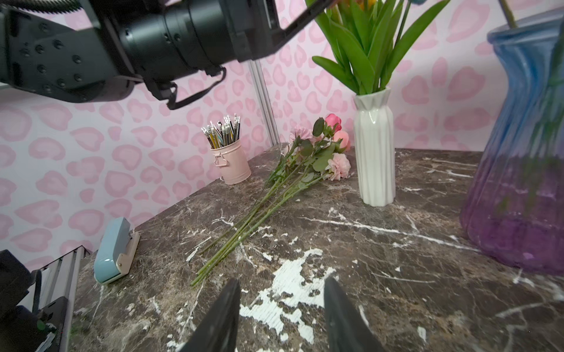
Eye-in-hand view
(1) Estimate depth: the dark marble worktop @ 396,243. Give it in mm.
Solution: 281 millimeters.
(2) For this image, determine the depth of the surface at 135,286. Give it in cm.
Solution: 35.4 centimeters.
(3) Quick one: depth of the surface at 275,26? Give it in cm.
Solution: 16.7 centimeters.
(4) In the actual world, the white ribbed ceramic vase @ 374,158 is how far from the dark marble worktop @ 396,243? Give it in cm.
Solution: 12.3 centimeters.
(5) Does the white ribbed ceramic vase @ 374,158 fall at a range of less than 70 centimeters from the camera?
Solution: Yes.
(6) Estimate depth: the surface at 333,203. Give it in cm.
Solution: 40.0 centimeters.
